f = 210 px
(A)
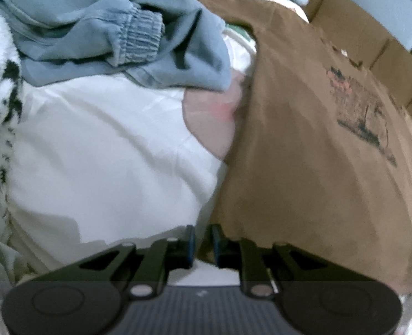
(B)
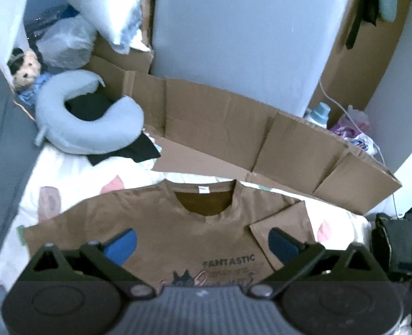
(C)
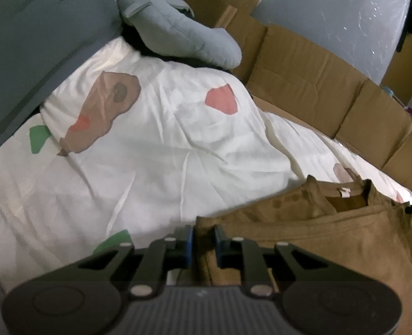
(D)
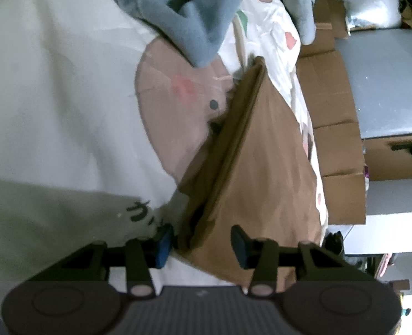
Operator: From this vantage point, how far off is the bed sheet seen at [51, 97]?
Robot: About 8.1 centimeters.
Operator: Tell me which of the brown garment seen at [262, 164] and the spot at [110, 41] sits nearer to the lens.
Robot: The spot at [110, 41].
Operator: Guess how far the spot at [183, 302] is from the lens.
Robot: About 4.9 centimeters.
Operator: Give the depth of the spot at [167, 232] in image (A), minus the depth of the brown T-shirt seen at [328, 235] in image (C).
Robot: -6.0 centimeters.
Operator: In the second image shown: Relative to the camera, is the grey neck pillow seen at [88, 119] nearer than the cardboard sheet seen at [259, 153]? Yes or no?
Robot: Yes.
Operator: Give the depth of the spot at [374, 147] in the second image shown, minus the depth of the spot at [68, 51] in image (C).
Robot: 22.8 centimeters.
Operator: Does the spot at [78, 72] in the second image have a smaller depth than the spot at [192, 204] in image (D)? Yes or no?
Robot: No.
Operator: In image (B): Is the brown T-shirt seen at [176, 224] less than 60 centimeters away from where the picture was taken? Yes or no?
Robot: Yes.
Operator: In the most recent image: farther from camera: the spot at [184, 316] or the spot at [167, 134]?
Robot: The spot at [167, 134].
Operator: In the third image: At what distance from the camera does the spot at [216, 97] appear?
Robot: About 30.1 centimeters.
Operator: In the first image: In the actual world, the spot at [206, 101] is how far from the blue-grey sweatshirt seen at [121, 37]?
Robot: About 11.8 centimeters.
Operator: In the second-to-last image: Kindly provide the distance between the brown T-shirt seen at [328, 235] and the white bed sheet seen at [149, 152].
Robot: About 23.5 centimeters.
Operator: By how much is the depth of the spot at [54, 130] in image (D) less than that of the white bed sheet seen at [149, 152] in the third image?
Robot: 14.1 centimeters.
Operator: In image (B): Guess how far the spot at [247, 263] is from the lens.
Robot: About 39.8 centimeters.
